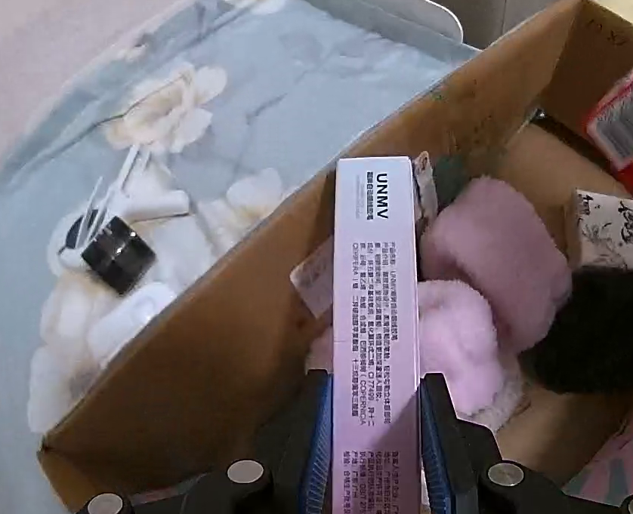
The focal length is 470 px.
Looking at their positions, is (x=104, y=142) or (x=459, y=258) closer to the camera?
(x=459, y=258)

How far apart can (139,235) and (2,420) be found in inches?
6.18

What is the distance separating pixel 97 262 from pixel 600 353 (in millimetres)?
277

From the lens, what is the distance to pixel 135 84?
339 millimetres

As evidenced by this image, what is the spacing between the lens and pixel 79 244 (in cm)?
28.9

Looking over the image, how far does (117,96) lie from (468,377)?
12.88 inches

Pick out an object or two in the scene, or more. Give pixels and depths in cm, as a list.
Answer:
- cardboard box [196,351]: 14.8 cm
- long pink box [378,336]: 12.5 cm

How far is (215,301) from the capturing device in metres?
0.14

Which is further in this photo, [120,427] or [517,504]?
[120,427]

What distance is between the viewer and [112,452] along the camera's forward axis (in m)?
0.14

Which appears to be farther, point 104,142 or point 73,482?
point 104,142

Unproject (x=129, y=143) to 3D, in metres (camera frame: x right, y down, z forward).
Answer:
(-0.143, -0.087, 0.326)

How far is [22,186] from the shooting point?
0.32m

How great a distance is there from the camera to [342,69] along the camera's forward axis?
331 mm

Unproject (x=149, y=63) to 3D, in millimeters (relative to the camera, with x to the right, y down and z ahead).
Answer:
(-138, -157, 338)

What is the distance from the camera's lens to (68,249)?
0.29m

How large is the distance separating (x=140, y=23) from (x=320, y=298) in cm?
27.7

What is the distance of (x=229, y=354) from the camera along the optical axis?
162 mm
